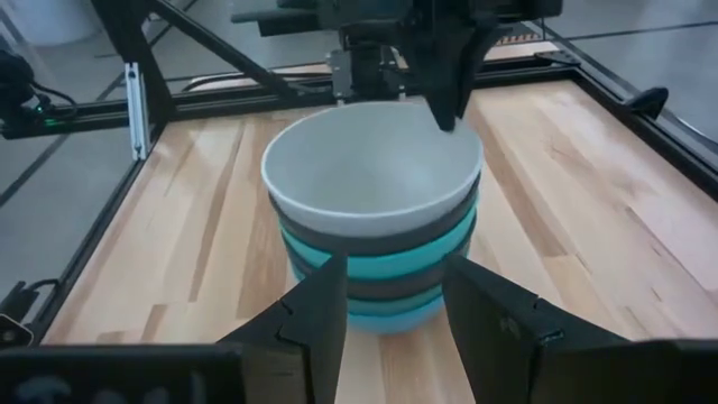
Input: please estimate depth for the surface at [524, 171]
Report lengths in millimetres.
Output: 478mm
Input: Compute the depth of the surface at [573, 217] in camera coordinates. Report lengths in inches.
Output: 16.3in
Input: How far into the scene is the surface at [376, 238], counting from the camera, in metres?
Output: 0.209m
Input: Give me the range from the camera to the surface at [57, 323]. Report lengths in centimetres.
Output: 35.8cm
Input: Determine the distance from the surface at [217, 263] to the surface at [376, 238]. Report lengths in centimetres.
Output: 25.7cm
